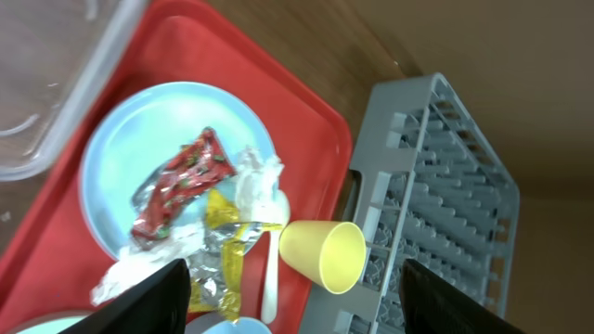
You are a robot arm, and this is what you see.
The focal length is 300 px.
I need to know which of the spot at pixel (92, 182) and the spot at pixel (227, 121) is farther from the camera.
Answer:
spot at pixel (227, 121)
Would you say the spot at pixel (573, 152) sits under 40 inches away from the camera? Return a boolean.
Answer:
true
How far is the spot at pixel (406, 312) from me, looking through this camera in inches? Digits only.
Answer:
3.6
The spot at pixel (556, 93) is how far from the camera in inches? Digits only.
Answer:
20.0
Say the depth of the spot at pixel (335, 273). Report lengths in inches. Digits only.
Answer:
13.3
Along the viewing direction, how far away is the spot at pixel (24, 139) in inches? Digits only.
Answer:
8.7
